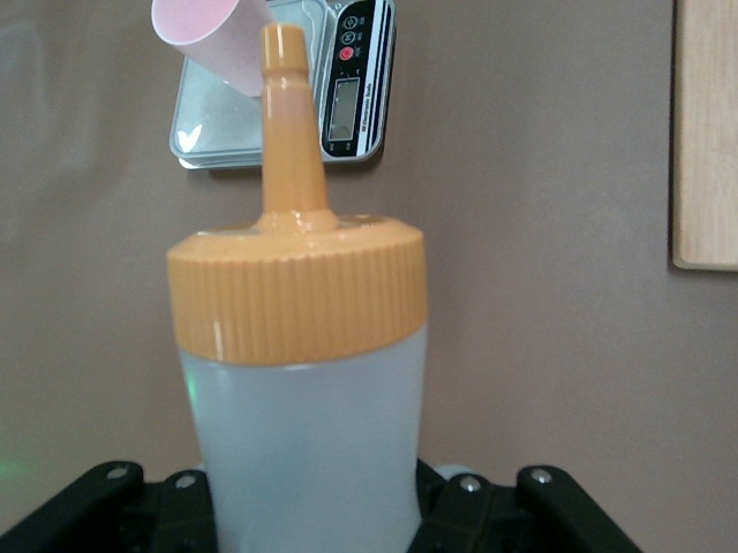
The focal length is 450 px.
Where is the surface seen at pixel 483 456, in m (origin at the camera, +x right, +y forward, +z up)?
(0.076, 0.302, -0.121)

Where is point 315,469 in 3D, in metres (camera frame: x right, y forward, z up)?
(-0.010, 0.076, -0.033)

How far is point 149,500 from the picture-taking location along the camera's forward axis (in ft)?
0.342

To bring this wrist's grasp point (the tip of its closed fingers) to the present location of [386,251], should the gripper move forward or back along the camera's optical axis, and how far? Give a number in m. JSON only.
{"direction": "forward", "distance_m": 0.104}

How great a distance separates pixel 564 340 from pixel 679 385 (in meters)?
0.070

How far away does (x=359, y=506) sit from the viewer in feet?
0.266

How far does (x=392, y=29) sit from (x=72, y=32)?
1.429 feet

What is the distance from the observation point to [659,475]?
0.266 metres

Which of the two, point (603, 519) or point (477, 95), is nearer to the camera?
point (603, 519)

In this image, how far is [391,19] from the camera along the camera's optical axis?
0.368 m

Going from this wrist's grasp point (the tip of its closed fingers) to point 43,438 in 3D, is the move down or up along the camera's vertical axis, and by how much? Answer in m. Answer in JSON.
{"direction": "down", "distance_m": 0.103}

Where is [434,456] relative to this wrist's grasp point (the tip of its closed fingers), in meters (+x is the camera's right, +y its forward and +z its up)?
(0.055, 0.149, -0.066)

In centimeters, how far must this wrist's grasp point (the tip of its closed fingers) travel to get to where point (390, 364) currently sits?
11.3

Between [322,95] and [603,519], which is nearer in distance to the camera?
[603,519]

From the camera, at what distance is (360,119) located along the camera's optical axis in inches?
14.04

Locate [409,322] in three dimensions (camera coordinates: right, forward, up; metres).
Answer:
(0.025, 0.293, -0.029)

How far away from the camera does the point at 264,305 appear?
0.225 feet

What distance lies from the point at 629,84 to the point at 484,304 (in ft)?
0.605

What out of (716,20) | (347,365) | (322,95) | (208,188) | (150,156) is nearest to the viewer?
(347,365)

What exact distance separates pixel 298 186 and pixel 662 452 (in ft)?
0.951

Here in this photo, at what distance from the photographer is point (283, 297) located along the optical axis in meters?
0.068

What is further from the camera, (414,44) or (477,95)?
(414,44)

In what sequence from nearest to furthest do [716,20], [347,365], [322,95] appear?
[347,365] < [716,20] < [322,95]

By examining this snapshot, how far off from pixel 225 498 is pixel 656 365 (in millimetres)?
281

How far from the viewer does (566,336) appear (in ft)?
0.972

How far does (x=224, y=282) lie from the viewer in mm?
70

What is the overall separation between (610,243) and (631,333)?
0.060m
